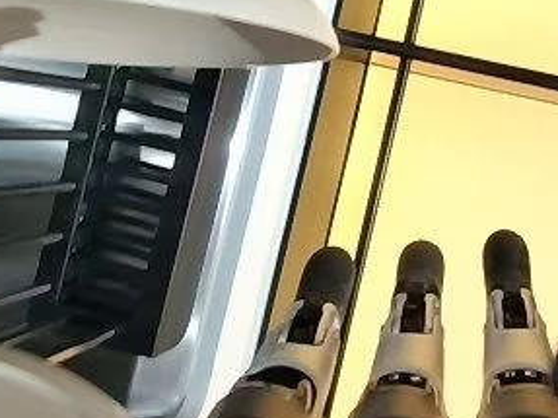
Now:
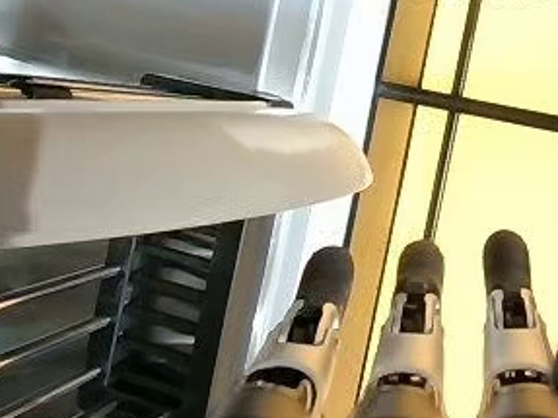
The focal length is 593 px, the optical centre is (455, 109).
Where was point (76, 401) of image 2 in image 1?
[26, 313]
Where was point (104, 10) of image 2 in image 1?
out of view
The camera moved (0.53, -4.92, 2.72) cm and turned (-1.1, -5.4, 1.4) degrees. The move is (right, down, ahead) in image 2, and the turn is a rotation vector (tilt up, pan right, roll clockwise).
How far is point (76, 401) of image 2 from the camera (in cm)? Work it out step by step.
Same point in image 1: (26, 313)
Lens distortion: too large to triangulate
Depth by eye ≈ 34.1 cm
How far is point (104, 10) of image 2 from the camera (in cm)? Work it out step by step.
Same point in image 1: out of view, so can't triangulate
Depth by eye ≈ 35.0 cm
